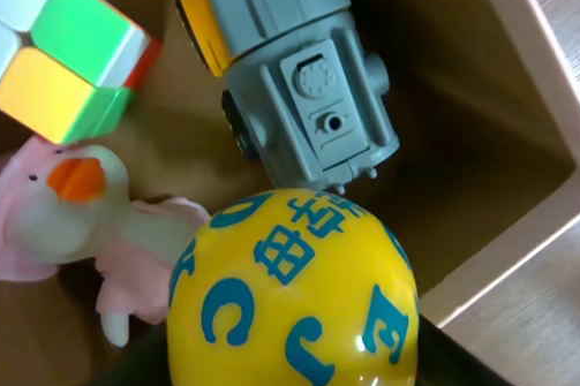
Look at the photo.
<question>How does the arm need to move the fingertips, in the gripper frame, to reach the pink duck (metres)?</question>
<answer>0.089 m to the left, 0.008 m up and 0.050 m forward to reach the pink duck.</answer>
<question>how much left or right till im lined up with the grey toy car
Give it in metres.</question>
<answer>I'd say 0.002 m to the right.</answer>
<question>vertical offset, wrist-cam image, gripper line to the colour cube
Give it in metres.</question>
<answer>Approximately 0.063 m up.</answer>
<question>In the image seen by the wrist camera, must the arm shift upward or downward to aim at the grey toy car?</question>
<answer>Direction: up.</answer>
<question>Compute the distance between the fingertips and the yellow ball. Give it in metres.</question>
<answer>Something like 0.033 m.</answer>
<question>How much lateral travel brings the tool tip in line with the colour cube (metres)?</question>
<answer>Estimate: 0.084 m to the left.</answer>
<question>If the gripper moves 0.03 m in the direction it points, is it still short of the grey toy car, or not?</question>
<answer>yep</answer>
